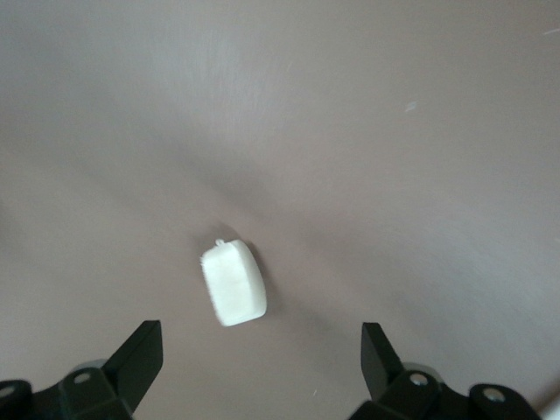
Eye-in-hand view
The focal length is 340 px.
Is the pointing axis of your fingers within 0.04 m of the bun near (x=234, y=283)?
yes
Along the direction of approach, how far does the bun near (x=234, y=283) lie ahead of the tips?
The bun near (x=234, y=283): 9.6 cm.
